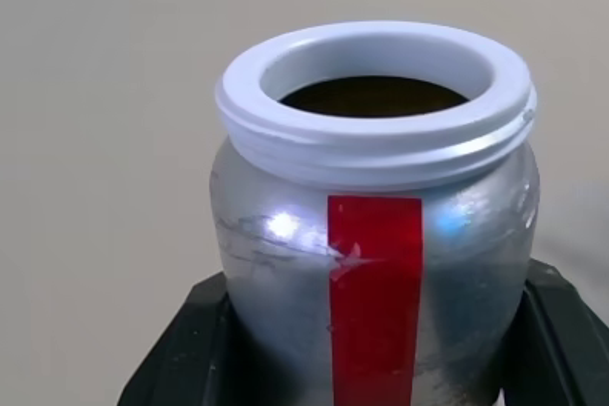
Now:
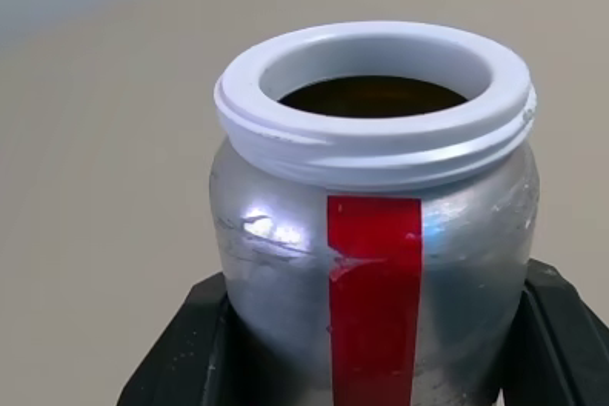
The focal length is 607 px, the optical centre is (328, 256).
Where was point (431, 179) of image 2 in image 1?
moved
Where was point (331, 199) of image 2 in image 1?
moved
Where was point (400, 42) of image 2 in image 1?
moved
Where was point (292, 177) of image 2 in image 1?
moved
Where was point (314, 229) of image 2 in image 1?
moved
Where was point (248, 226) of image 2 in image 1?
moved
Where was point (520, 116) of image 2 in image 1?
on the gripper
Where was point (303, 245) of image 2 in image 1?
moved
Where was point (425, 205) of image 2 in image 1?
moved
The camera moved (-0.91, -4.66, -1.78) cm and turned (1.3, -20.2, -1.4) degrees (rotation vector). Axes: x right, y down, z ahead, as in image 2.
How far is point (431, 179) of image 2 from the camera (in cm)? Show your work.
Same point in image 1: it moved, so can't triangulate
Depth by eye ≈ 7.5 cm
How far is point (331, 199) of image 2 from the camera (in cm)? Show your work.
Same point in image 1: it moved, so can't triangulate
Depth by eye ≈ 7.7 cm
